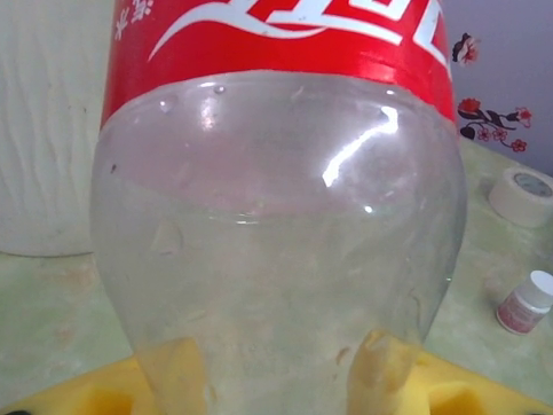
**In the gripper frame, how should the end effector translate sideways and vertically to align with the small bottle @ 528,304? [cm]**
right: 19.9 centimetres and down: 17.3 centimetres

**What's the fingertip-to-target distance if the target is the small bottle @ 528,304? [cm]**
33.2 centimetres

